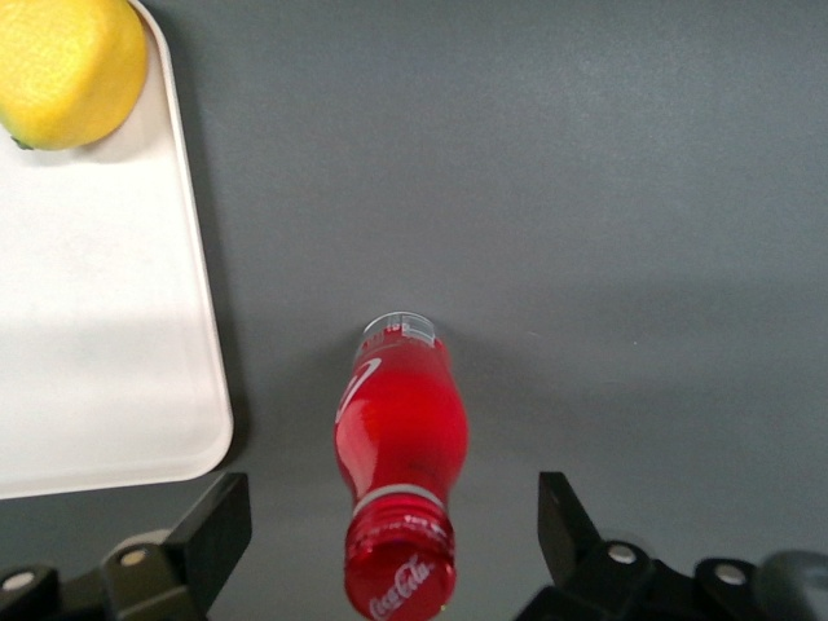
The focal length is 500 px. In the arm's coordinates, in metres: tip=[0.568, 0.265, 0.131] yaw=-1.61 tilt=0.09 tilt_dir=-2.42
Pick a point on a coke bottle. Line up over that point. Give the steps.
Coke bottle: pixel (400, 466)
Going straight down, the gripper lands at: (388, 482)
Gap right in the image ≈ 0.004 m
Gap up in the image ≈ 0.010 m
Image right, in the arm's axes = (cos(yaw), sin(yaw)) = (cos(-1.61), sin(-1.61)) = (-0.039, -0.999)
Image up, in the arm's axes = (-sin(yaw), cos(yaw)) = (0.999, -0.039)
Move = gap right × image right + gap up × image up = 0.004 × (-0.039, -0.999) + 0.010 × (0.999, -0.039) = (0.010, -0.004) m
Target = tip + move = (0.568, 0.265) + (0.010, -0.004) = (0.578, 0.261) m
Distance to move = √(0.010² + (-0.004)²) = 0.011 m
Lined up before moving (within 0.02 m)? 0.011 < 0.02, so yes
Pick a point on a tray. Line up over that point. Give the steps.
Tray: pixel (92, 322)
Going straight down, the gripper lands at: (388, 482)
Gap right in the image ≈ -0.164 m
Gap up in the image ≈ 0.026 m
Image right, in the arm's axes = (cos(yaw), sin(yaw)) = (cos(-1.61), sin(-1.61)) = (-0.039, -0.999)
Image up, in the arm's axes = (-sin(yaw), cos(yaw)) = (0.999, -0.039)
Move = gap right × image right + gap up × image up = -0.164 × (-0.039, -0.999) + 0.026 × (0.999, -0.039) = (0.032, 0.163) m
Target = tip + move = (0.568, 0.265) + (0.032, 0.163) = (0.600, 0.428) m
Distance to move = √(0.032² + 0.163²) = 0.166 m
Lined up before moving (within 0.02 m)? 0.166 ≥ 0.02, so no
